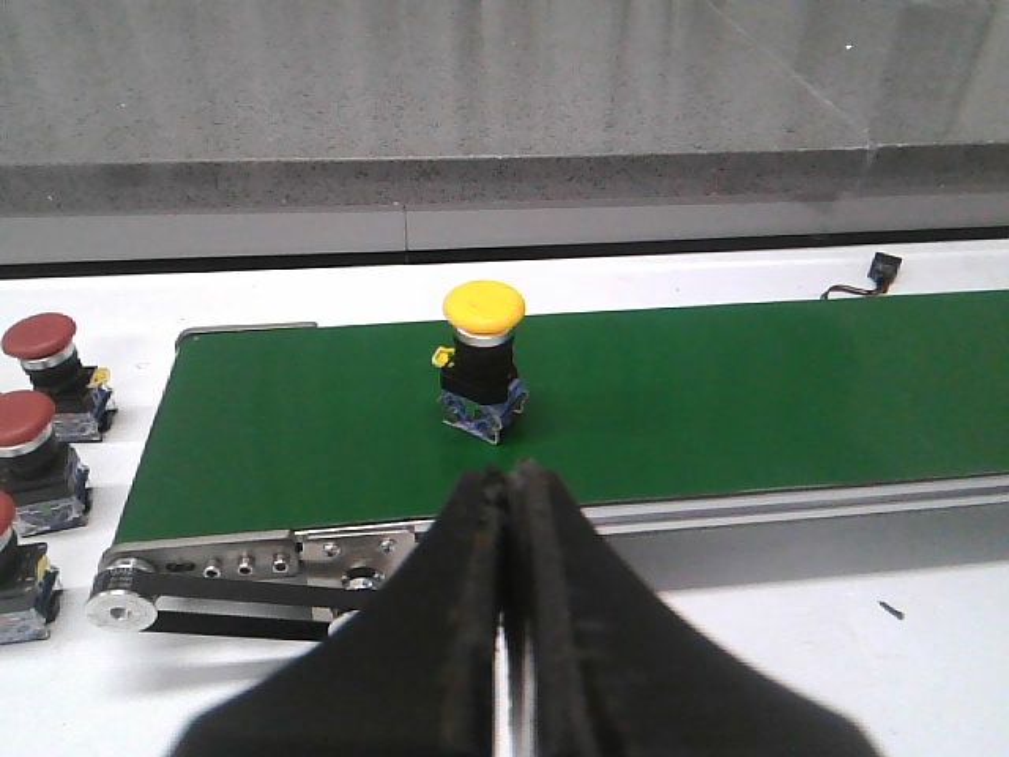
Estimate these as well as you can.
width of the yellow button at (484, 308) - 1.4in
